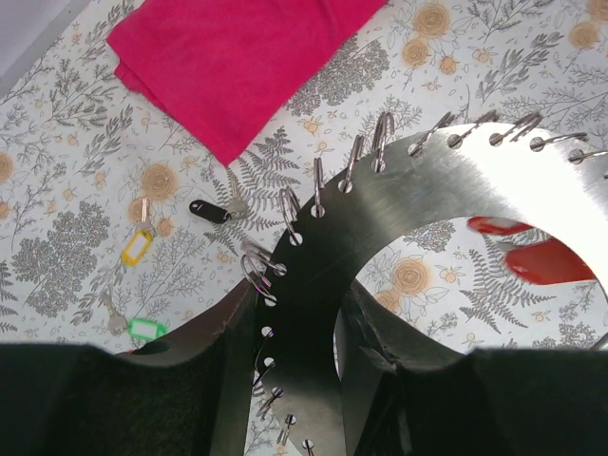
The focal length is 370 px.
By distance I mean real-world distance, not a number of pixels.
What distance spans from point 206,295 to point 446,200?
1.211 ft

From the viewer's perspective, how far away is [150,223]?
1.450 feet

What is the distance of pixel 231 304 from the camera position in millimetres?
103

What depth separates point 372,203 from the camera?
109mm

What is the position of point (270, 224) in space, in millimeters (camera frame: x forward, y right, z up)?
(425, -41, 10)

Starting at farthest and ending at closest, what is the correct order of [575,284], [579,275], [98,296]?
[98,296] > [575,284] > [579,275]

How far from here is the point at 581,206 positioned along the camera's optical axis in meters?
0.104

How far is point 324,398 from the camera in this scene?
0.122m

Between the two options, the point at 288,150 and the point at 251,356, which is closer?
the point at 251,356

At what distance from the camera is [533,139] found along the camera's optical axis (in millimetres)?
102

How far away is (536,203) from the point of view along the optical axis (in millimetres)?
105

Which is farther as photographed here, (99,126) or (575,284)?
(99,126)

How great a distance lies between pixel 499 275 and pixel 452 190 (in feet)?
1.104

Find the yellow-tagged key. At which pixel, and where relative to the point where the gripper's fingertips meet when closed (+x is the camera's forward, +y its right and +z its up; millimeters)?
(136, 247), offset (292, -200, 1)

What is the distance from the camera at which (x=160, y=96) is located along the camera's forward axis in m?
0.425

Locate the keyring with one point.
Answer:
(418, 190)

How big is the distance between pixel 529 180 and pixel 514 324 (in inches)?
13.63

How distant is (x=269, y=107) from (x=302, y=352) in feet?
1.156

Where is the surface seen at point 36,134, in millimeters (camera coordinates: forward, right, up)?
(465, -344, 126)
